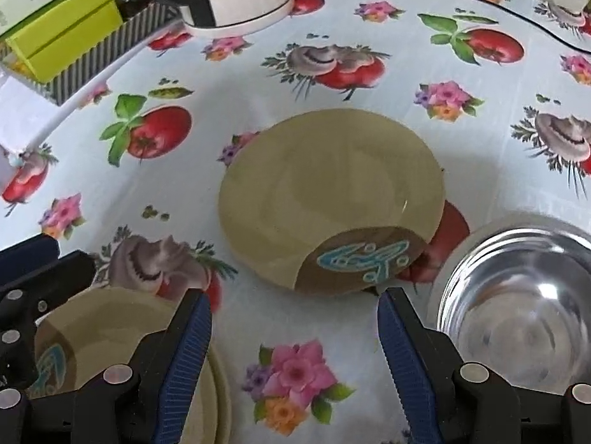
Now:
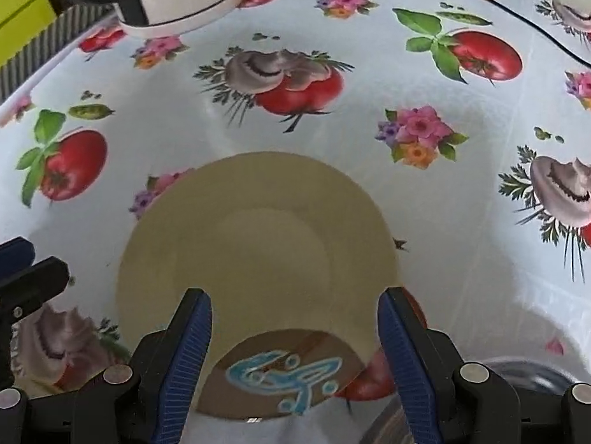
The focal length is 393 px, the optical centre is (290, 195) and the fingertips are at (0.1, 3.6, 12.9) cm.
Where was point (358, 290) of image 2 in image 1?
[414, 201]
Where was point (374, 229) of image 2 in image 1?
[422, 155]
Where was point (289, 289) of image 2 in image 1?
[360, 203]
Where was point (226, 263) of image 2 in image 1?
[306, 189]
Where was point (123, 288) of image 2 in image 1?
[219, 216]
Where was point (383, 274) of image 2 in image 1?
[433, 189]
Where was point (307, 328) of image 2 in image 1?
[378, 225]
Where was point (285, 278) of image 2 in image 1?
[356, 196]
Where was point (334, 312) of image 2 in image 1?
[397, 215]
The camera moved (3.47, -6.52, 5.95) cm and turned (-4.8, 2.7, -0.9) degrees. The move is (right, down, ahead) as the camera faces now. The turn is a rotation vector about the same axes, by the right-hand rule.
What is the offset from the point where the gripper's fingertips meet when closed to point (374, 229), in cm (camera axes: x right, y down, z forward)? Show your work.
Match in image 1: (422, 155)
Lens distortion: small
With the camera's turn undone = (422, 155) rotated by (4.8, -2.7, 0.9) degrees = (404, 124)
Disparity in y = 124 − 229 = -105 px
Pixels from centre = 124 − 195 = -71 px
Depth = (focal length × move down − pixels from centre × move ahead) ÷ disparity = (393 × (-6.52) − (-71) × 5.95) ÷ (-105) = (-2562.36 − (-422.45)) ÷ (-105) = -2139.91 ÷ (-105) = 20.4 cm
Right of the camera = (x − centre x) × depth ÷ focal length = (374 − 290) × 20.4 ÷ 393 = 4.4 cm
Down from the camera = (y − centre y) × depth ÷ focal length = (229 − 195) × 20.4 ÷ 393 = 1.8 cm
Offset = (right, down, depth) − fingertips = (4.4, 1.8, 20.4) − (0.1, 3.6, 12.9) = (4.3, -1.8, 7.5) cm
Is that point where the fingertips would close? no
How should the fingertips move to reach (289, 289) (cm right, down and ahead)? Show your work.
Match in image 1: (360, 203)
Lens distortion: small
With the camera's turn undone = (360, 203) rotated by (4.8, -2.7, 0.9) degrees = (341, 171)
Disparity in y = 171 − 289 = -118 px
Pixels from centre = 171 − 195 = -24 px
Depth = (focal length × move down − pixels from centre × move ahead) ÷ disparity = (393 × (-6.52) − (-24) × 5.95) ÷ (-118) = (-2562.36 − (-142.8)) ÷ (-118) = -2419.56 ÷ (-118) = 20.5 cm
Right of the camera = (x − centre x) × depth ÷ focal length = (289 − 290) × 20.5 ÷ 393 = -0.1 cm
Down from the camera = (y − centre y) × depth ÷ focal length = (289 − 195) × 20.5 ÷ 393 = 4.9 cm
Offset = (right, down, depth) − fingertips = (-0.1, 4.9, 20.5) − (0.1, 3.6, 12.9) = (-0.2, 1.3, 7.6) cm
Is that point where the fingertips would close? no
